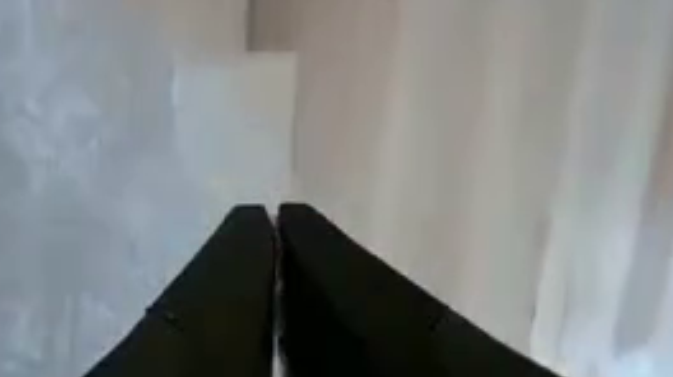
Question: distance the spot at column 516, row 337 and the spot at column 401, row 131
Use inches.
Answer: 4.9 inches

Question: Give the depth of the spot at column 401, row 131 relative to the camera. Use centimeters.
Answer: 30.1 centimeters

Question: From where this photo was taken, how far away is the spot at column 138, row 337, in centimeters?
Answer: 6.8 centimeters

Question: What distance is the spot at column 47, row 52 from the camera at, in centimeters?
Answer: 21.6 centimeters

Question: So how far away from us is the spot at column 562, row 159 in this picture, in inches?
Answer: 14.0 inches

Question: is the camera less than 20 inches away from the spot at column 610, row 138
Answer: yes

